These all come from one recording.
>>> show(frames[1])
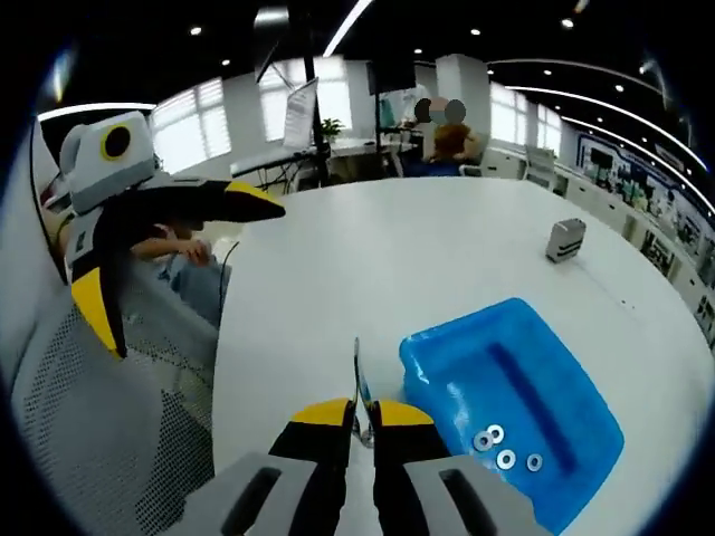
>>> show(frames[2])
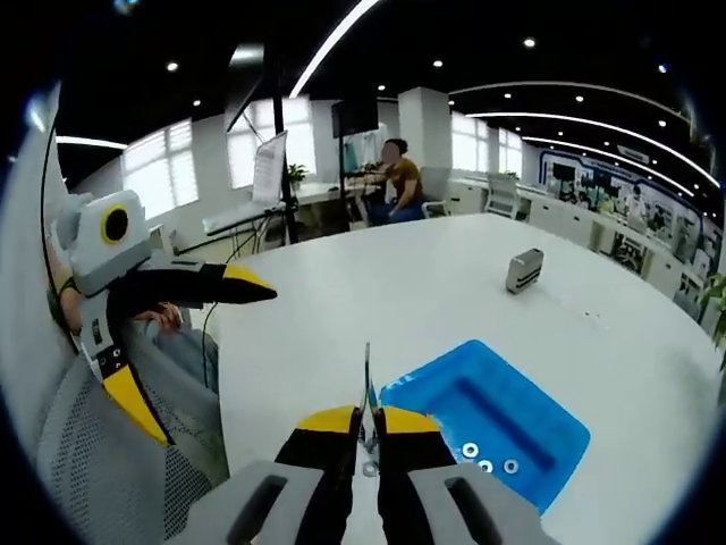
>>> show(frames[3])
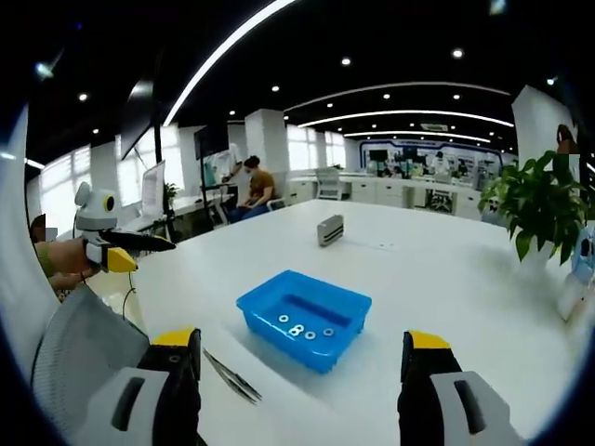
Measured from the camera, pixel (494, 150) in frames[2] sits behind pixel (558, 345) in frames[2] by four hundred twenty-six centimetres.
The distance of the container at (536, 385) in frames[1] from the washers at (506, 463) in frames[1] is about seven centimetres.
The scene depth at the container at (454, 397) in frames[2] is twenty-two centimetres.
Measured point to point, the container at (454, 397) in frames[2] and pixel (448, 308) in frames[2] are seventeen centimetres apart.
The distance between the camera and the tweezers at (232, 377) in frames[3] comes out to nineteen centimetres.
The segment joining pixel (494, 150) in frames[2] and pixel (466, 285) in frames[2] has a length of six hundred nine centimetres.
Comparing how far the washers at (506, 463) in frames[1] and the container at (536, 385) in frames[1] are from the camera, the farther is the container.
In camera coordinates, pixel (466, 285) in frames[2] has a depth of forty-two centimetres.
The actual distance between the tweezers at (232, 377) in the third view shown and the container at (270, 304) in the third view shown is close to fifteen centimetres.
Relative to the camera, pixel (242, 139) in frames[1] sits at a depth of three hundred three centimetres.
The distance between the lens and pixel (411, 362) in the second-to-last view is twenty-seven centimetres.
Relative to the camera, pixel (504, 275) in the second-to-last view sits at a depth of forty-five centimetres.
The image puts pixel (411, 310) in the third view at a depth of twenty-eight centimetres.
